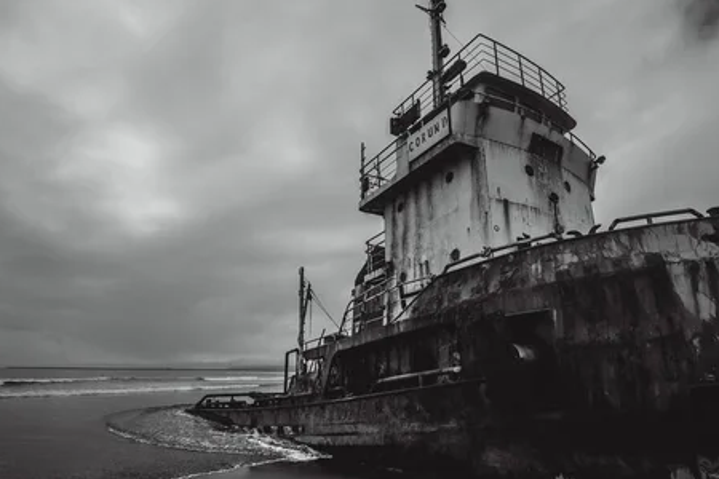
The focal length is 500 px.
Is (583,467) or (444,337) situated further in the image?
(444,337)

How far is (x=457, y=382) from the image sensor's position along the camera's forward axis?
7.69 m

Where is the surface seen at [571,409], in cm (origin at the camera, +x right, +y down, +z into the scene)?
(283, 227, 645)

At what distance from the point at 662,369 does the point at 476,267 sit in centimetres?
309

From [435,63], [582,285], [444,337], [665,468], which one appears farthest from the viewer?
[435,63]

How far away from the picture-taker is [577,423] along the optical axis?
635 cm

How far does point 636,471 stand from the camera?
5.87 m

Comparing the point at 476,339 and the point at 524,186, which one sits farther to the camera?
the point at 524,186

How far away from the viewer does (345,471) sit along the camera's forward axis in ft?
30.0

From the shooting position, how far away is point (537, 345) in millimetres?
7004

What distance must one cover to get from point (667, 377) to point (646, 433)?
74 cm

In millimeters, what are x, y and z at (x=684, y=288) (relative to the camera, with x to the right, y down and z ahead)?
(4182, 627, 6184)

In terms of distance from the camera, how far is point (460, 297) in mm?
8207

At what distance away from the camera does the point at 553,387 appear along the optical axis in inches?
268

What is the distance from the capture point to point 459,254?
33.8ft

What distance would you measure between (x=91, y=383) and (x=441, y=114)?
54081mm

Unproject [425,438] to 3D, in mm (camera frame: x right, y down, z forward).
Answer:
(1115, 3318, 8169)

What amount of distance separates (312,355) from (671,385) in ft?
29.8

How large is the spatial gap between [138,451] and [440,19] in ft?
44.8

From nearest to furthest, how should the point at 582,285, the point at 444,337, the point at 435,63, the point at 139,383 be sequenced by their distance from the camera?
1. the point at 582,285
2. the point at 444,337
3. the point at 435,63
4. the point at 139,383

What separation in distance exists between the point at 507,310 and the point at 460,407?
1711 mm

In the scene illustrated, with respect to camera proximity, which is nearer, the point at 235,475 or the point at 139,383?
the point at 235,475

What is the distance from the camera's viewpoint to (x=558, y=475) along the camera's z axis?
21.2 feet
